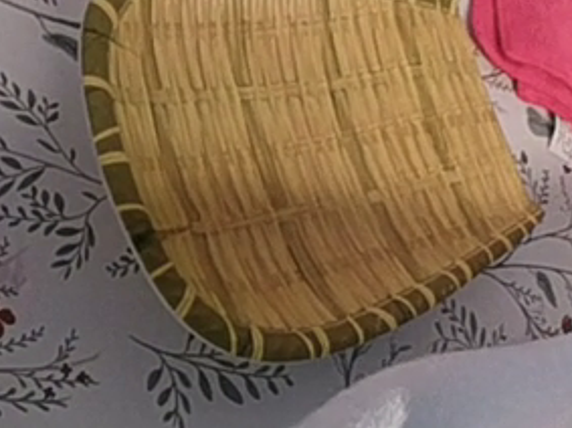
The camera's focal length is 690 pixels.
Seen from the camera, the surface at 73,65 lies at a depth of 0.259 m.
In the real scene, the surface at 73,65 and the surface at 300,319 are separated by 0.132 m, point to point.
The surface at 124,293 and the surface at 65,130 sit about 0.066 m from each other.
distance from the surface at 102,105 to the surface at 520,5 is roughly 0.290 m
Checking the surface at 300,319 against the surface at 283,174, the one with less depth is the surface at 300,319.
Measured from the camera, the surface at 124,293 is 0.245 m away.
The surface at 65,130 has a depth from the camera of 0.250 m.
The surface at 520,5 is at a depth of 0.403 m.
